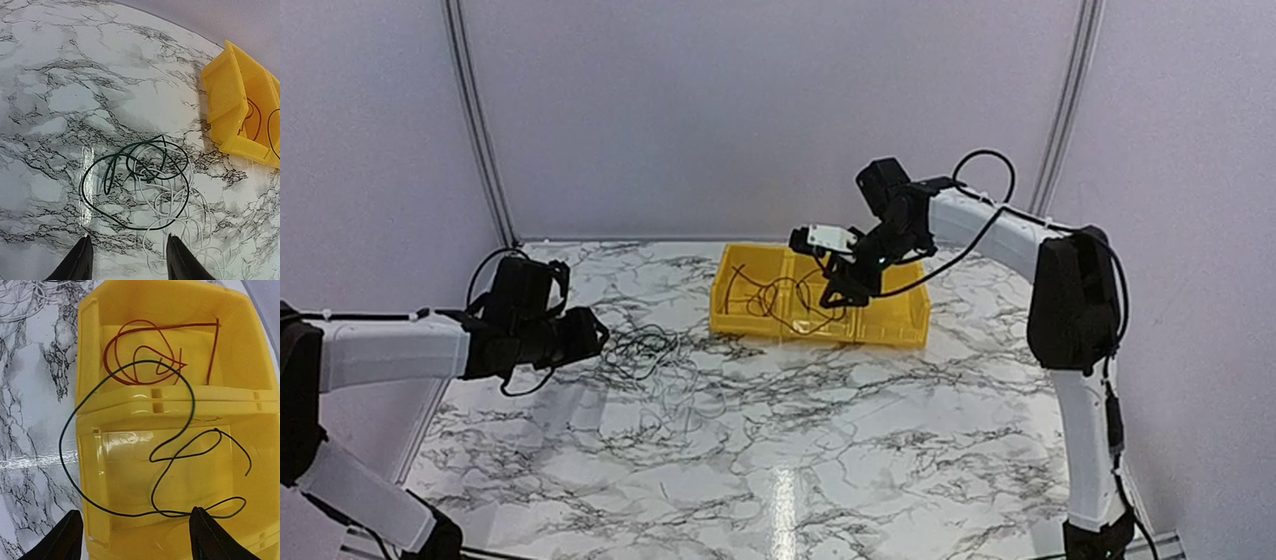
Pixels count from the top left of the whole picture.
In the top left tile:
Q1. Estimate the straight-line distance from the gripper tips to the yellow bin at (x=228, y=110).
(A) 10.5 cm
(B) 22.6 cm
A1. B

